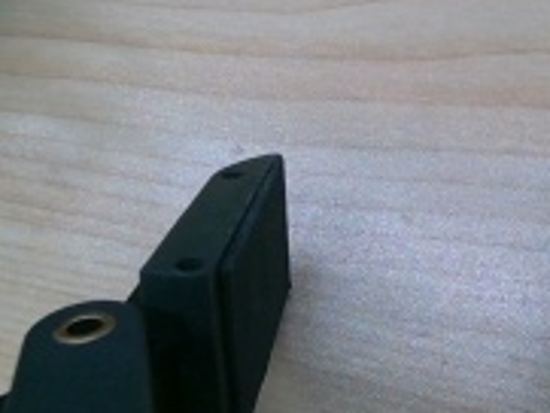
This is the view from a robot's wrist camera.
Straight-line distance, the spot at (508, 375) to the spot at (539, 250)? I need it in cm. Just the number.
2.2

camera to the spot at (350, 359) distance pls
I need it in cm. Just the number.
10.2

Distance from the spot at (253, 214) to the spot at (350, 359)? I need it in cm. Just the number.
3.5

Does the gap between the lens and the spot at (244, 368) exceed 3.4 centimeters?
yep

